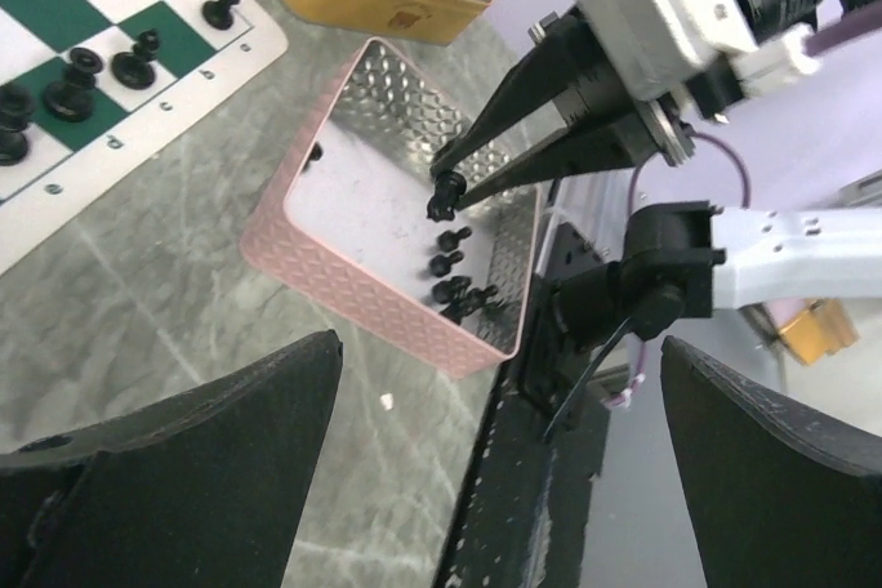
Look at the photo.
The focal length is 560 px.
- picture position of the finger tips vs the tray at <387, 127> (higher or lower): Lower
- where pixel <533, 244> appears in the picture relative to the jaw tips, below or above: Above
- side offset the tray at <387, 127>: Left 9.6 cm
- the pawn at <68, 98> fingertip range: 24.8 cm
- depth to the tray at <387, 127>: 41.3 cm
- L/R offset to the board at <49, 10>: Left 22.5 cm
